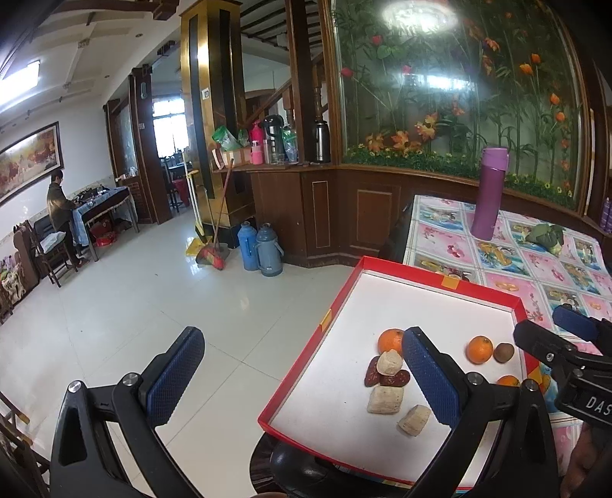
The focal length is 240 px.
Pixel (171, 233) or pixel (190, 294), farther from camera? pixel (171, 233)
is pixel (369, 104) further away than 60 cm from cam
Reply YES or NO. YES
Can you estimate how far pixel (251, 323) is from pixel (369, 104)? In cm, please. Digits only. 154
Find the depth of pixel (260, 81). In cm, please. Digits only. 386
